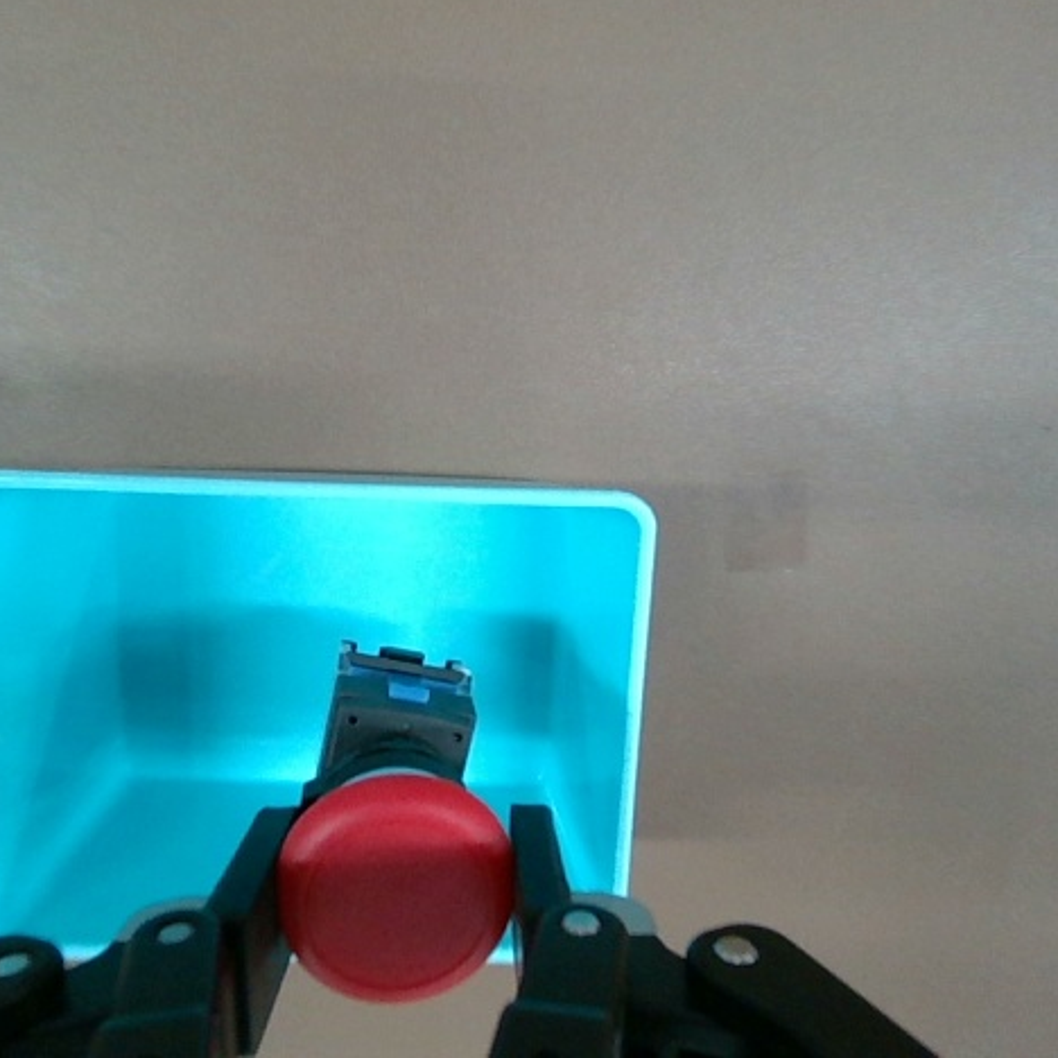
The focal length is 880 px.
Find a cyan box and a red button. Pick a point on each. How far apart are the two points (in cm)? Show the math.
Cyan box: pixel (152, 627), depth ≈ 24.9 cm
Red button: pixel (394, 871), depth ≈ 13.3 cm
Gap in the image plane ≈ 8.1 cm
Depth gap = 24.9 − 13.3 = 11.6 cm
Total distance = √(gap in the image plane² + depth gap²) = √(8.1² + 11.6²) = 14.1 cm
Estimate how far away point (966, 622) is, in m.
0.26
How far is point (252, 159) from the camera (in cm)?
22.9
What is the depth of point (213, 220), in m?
0.23
